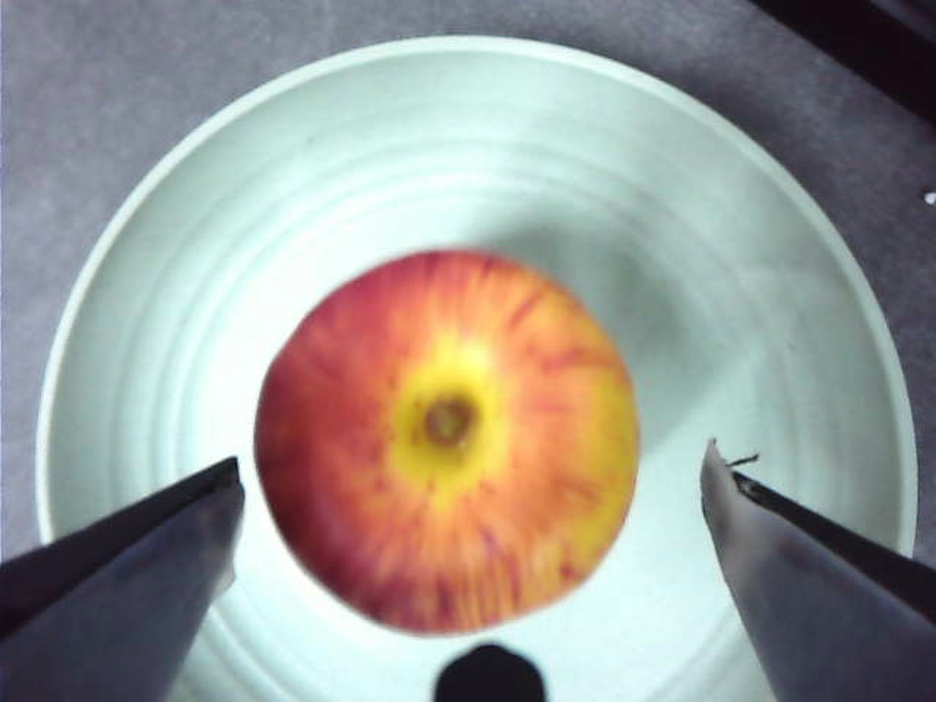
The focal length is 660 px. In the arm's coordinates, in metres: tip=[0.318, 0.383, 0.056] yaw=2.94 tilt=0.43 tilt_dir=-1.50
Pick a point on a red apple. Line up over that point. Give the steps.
Red apple: pixel (446, 440)
Where the gripper would land: (478, 476)
Offset right in the image ≈ -0.002 m
Offset up in the image ≈ 0.010 m
Image right, in the arm's axes = (cos(yaw), sin(yaw)) = (cos(2.94), sin(2.94)) = (-0.980, 0.200)
Image up, in the arm's axes = (-sin(yaw), cos(yaw)) = (-0.200, -0.980)
Move = offset right × image right + offset up × image up = -0.002 × (-0.980, 0.200) + 0.010 × (-0.200, -0.980) = (0.000, -0.010) m
Target = tip + move = (0.318, 0.383) + (0.000, -0.010) = (0.318, 0.373) m
Distance to move = √(0.000² + (-0.010)²) = 0.010 m
Lined up before moving (within 0.02 m)? 0.010 < 0.02, so yes
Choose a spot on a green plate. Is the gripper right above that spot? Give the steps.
Green plate: pixel (440, 146)
Where the gripper would land: (478, 476)
Offset right in the image ≈ -0.014 m
Offset up in the image ≈ 0.079 m
Image right, in the arm's axes = (cos(yaw), sin(yaw)) = (cos(2.94), sin(2.94)) = (-0.980, 0.200)
Image up, in the arm's axes = (-sin(yaw), cos(yaw)) = (-0.200, -0.980)
Move = offset right × image right + offset up × image up = -0.014 × (-0.980, 0.200) + 0.079 × (-0.200, -0.980) = (-0.002, -0.080) m
Target = tip + move = (0.318, 0.383) + (-0.002, -0.080) = (0.316, 0.303) m
Distance to move = √((-0.002)² + (-0.080)²) = 0.080 m
Lined up (within 0.02 m)? 0.080 ≥ 0.02, so no
